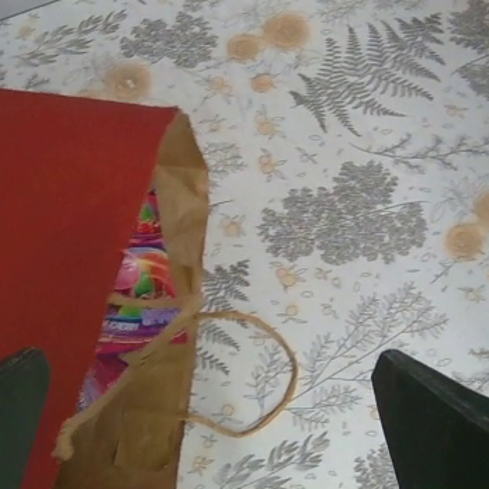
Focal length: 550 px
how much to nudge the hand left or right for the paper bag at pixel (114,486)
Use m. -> left: 0.070 m
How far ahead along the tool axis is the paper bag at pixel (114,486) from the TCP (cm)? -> 5.4 cm
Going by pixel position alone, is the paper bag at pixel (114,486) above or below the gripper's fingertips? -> below
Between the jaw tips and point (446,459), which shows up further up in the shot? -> the jaw tips
